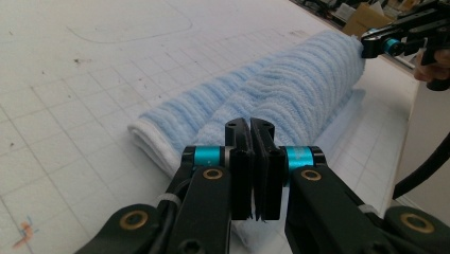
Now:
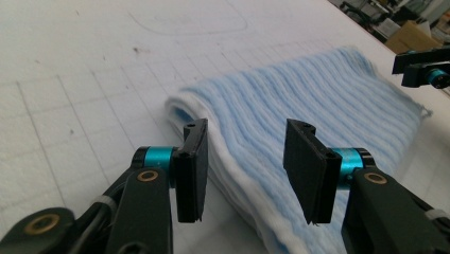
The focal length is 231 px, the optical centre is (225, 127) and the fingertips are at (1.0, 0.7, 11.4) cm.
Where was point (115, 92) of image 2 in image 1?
[56, 102]
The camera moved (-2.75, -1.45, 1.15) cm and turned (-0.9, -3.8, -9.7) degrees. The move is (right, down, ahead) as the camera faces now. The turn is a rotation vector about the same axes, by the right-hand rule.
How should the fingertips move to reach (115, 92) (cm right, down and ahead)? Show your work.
In image 1: (56, 102)
Lens distortion: small
With the camera's turn undone = (56, 102) rotated by (0.9, 3.8, 9.7) degrees = (85, 74)
Parallax in x = 85 - 115 = -30 px
Pixels from centre = 85 - 225 = -140 px
Depth = (focal length * move right - pixels from centre * move ahead) / parallax = (231 * (-2.75) - (-140) * 1.15) / (-30) = (-635.25 - (-161)) / (-30) = -474.25 / (-30) = 15.8 cm
Right of the camera = (x - centre x) * depth / focal length = (115 - 225) * 15.8 / 231 = -7.5 cm
Down from the camera = (y - centre y) * depth / focal length = (92 - 127) * 15.8 / 231 = -2.4 cm
From the fingertips = (right, down, depth) - fingertips = (-7.5, -2.4, 15.8) - (1.0, 0.7, 11.4) = (-8.5, -3.1, 4.4) cm
If I closed now, would that point be between the fingertips? no
